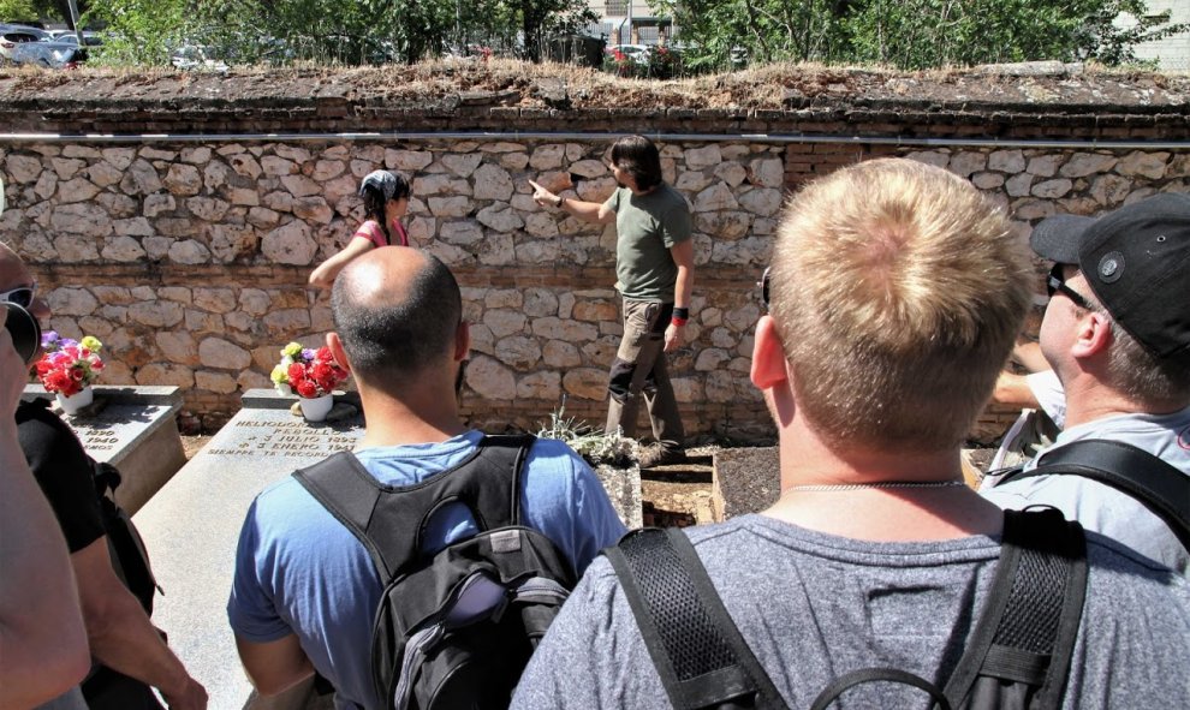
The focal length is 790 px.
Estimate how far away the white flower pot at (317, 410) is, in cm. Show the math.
Edge pixels: (297, 403), (333, 403)
True size ≈ 23.1 cm
Apparent size = 333 - 297 = 36 px
Depth = focal length × true size / apparent size = 790 × 23.1 / 36 = 506.9 cm
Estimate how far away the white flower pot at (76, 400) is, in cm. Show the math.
Edge pixels: (57, 403), (93, 394)
True size ≈ 24.6 cm
Apparent size = √((93 - 57)² + (403 - 394)²) = 37 px
Depth = focal length × true size / apparent size = 790 × 24.6 / 37 = 525.2 cm
